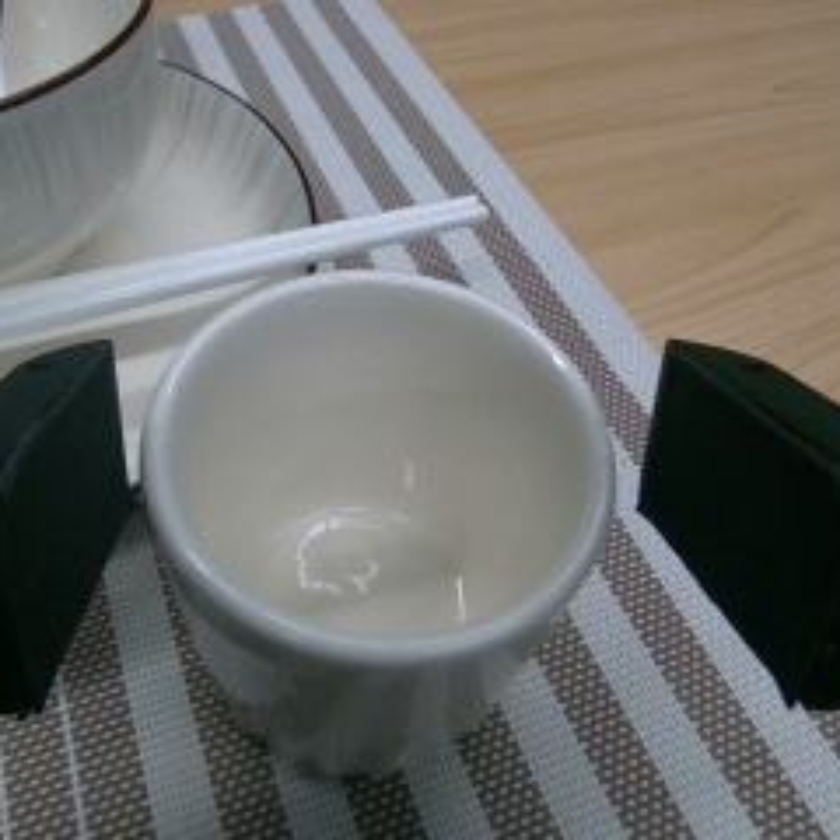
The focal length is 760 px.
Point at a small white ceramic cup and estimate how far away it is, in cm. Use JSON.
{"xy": [379, 453], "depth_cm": 15.0}
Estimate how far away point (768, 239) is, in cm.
23.8
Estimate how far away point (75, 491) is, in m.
0.09
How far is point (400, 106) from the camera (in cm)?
27.6
